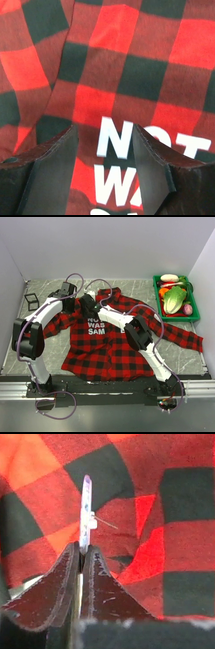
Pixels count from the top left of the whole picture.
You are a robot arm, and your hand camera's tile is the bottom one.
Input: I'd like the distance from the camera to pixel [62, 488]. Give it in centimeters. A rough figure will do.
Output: 23 cm
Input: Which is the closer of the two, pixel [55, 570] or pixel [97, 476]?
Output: pixel [55, 570]
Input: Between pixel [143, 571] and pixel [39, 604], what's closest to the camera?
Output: pixel [39, 604]
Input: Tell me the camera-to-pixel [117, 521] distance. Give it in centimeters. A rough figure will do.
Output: 23 cm
